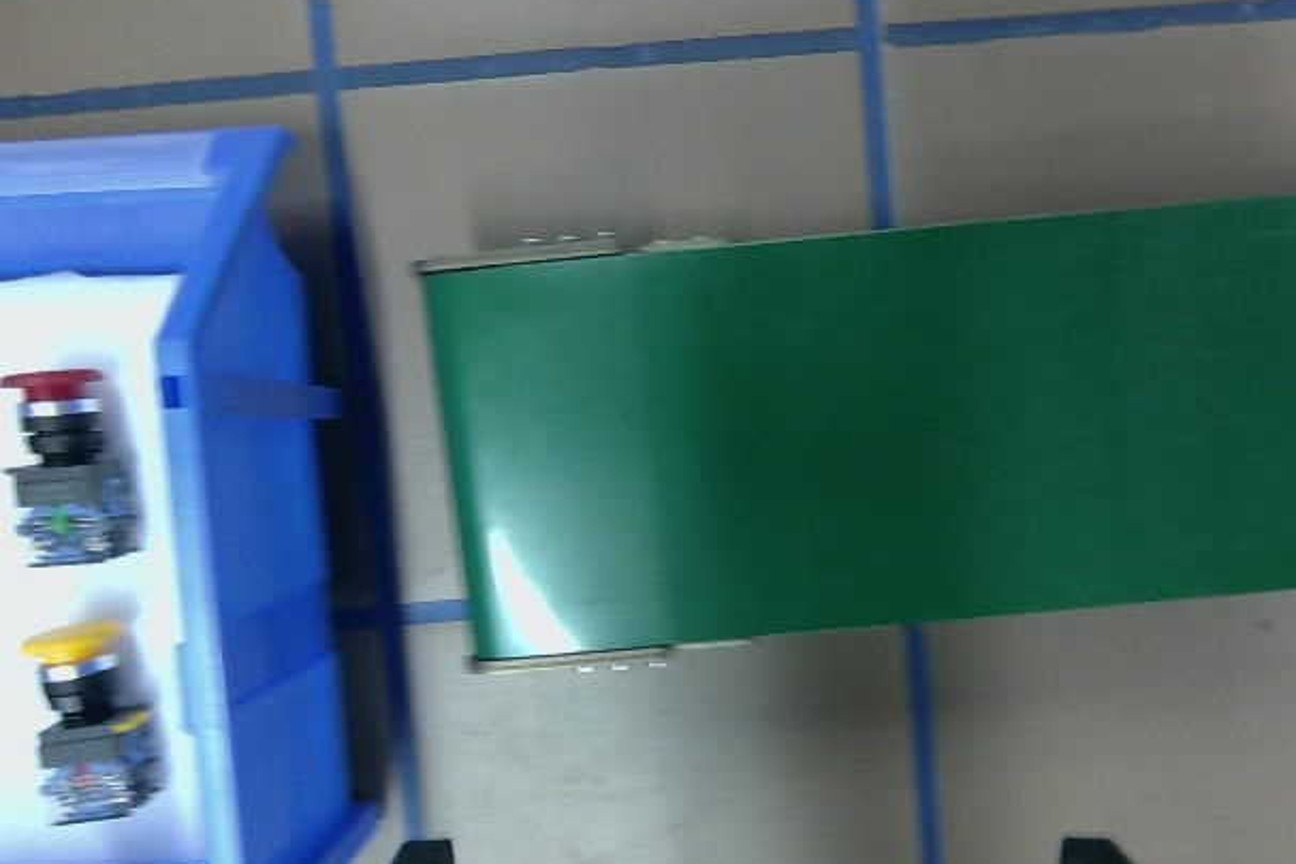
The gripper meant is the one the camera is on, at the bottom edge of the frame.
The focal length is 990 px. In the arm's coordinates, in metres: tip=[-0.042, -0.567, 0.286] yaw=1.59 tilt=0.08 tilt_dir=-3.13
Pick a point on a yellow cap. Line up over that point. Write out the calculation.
Yellow cap: pixel (77, 643)
Where the gripper would land: (726, 631)
Error right in the image ≈ -0.262 m
Error up in the image ≈ -0.001 m
Image right, in the arm's axes = (cos(yaw), sin(yaw)) = (cos(1.59), sin(1.59)) = (-0.019, 1.000)
Image up, in the arm's axes = (-sin(yaw), cos(yaw)) = (-1.000, -0.019)
Move = error right * image right + error up * image up = -0.262 * (-0.019, 1.000) + (-0.001) * (-1.000, -0.019) = (0.006, -0.262) m
Goal = tip + move = (-0.042, -0.567) + (0.006, -0.262) = (-0.036, -0.829) m
Distance to move = sqrt(0.006^2 + (-0.262)^2) = 0.262 m
Lined up before the move (within 0.02 m)? 0.262 >= 0.02, so no
